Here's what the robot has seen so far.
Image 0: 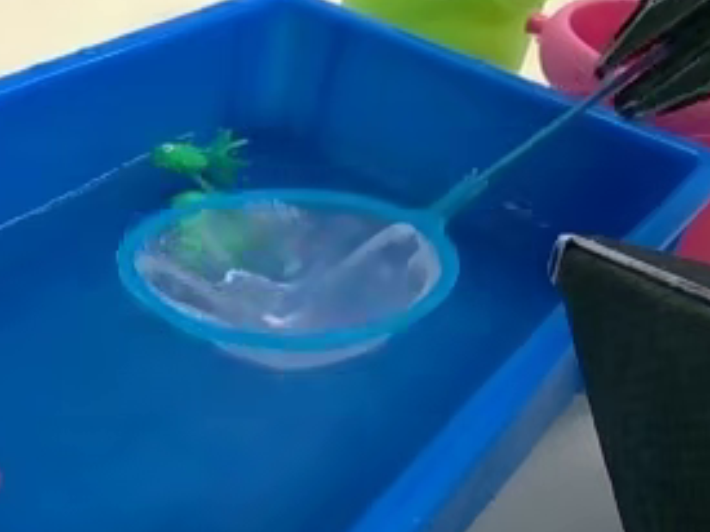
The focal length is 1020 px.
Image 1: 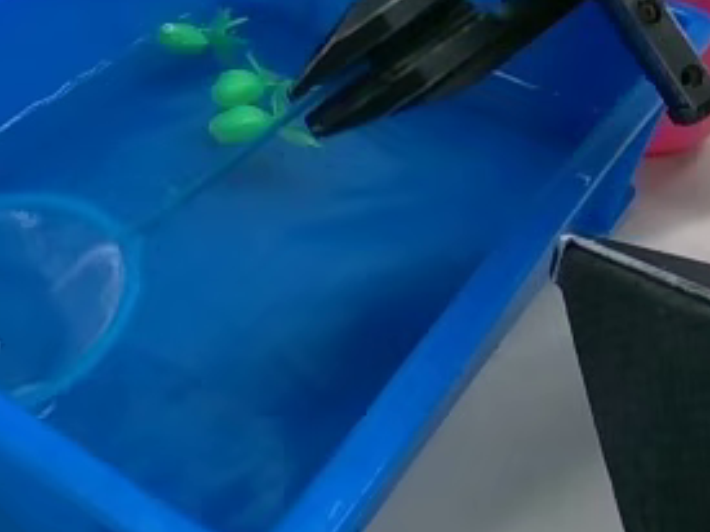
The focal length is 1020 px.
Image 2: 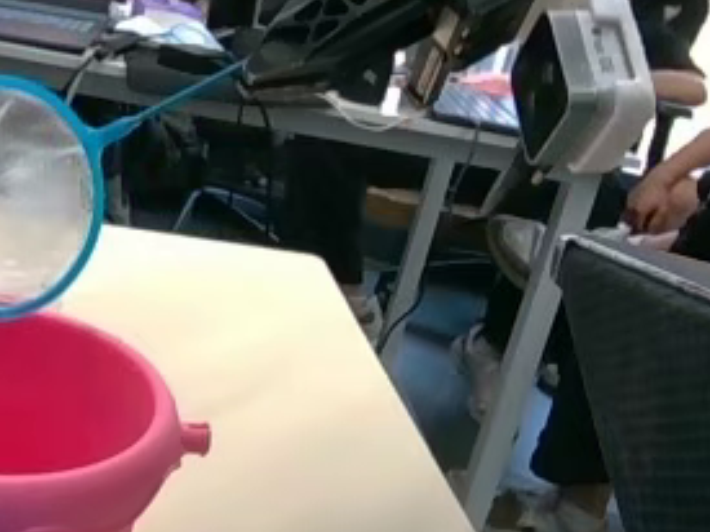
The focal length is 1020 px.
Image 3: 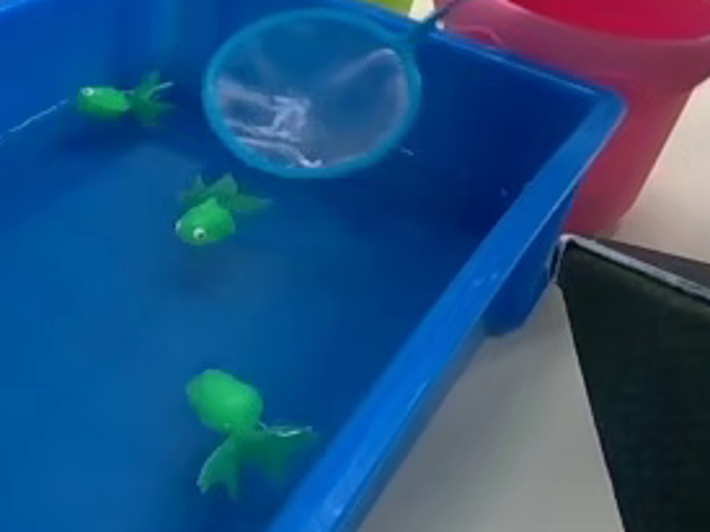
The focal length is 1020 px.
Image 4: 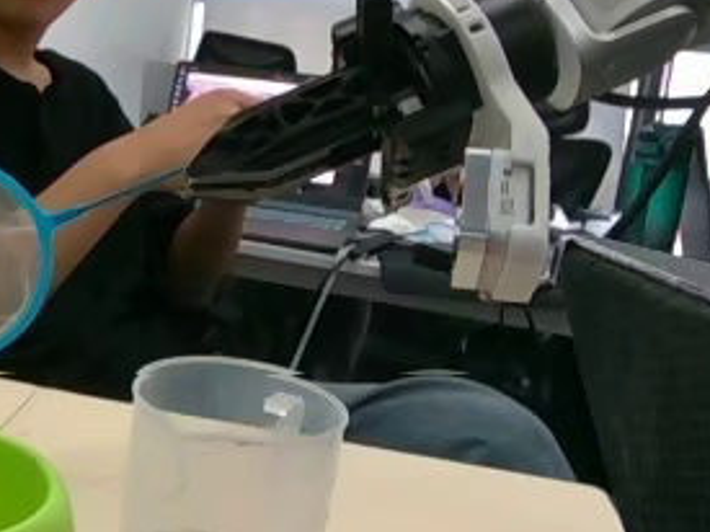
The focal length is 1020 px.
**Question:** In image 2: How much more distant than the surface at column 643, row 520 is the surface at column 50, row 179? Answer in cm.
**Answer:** 21.0

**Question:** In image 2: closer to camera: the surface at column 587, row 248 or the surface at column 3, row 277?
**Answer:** surface at column 587, row 248

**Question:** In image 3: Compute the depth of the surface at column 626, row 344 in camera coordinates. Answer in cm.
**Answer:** 9.5

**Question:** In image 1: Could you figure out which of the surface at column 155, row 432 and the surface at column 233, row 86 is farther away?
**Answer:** surface at column 233, row 86

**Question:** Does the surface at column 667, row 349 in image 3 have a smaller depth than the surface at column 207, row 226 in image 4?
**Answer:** Yes.

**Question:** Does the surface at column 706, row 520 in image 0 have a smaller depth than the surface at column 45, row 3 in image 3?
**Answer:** Yes.

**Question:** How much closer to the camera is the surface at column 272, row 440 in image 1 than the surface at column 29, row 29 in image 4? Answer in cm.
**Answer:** 68.9

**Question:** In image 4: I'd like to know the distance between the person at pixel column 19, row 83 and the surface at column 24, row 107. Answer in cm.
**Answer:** 2.4

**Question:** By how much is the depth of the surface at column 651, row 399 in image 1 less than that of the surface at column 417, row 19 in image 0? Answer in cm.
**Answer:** 38.8

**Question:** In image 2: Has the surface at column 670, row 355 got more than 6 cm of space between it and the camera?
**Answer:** Yes.

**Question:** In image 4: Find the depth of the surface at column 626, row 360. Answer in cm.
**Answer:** 9.5

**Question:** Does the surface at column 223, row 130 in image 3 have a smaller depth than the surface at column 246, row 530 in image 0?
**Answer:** No.

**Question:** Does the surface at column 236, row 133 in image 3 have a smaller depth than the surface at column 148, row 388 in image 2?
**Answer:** No.

